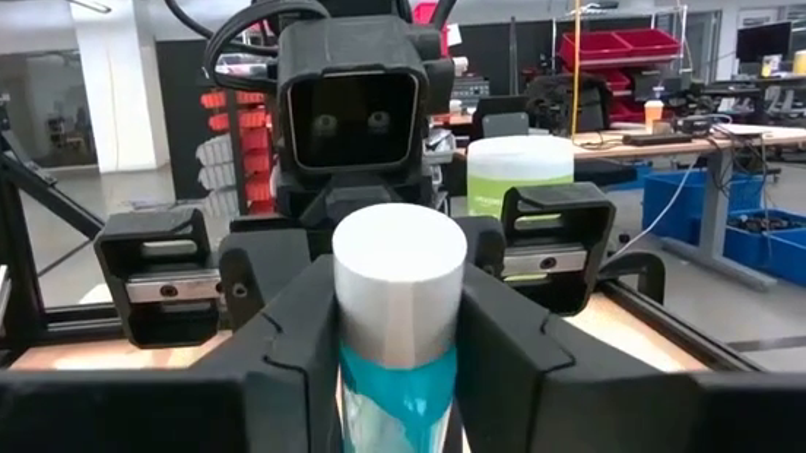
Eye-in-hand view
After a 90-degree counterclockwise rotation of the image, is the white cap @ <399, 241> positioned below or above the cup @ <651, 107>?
Below.
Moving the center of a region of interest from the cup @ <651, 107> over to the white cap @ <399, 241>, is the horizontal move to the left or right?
Left.
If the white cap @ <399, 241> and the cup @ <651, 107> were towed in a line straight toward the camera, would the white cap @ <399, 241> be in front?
Yes.
